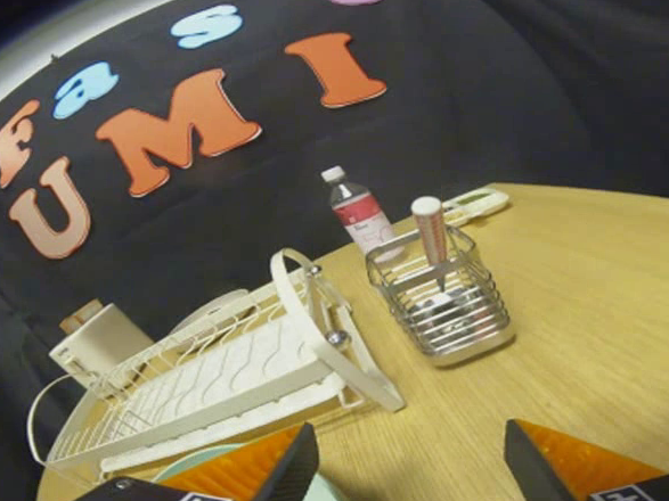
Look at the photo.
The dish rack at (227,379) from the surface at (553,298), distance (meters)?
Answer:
0.352 meters.
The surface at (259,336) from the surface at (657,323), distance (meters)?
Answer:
0.447 meters.
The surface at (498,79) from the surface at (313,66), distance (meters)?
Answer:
0.408 meters.
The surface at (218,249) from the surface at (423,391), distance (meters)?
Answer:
0.655 meters.
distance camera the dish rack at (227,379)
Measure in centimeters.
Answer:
39.0 centimeters.
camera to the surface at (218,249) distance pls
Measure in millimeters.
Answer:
797 millimeters.
